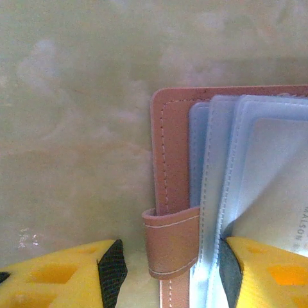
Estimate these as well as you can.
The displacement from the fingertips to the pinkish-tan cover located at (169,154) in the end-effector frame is 0.1 centimeters to the left, 3.2 centimeters up and 0.3 centimeters forward.
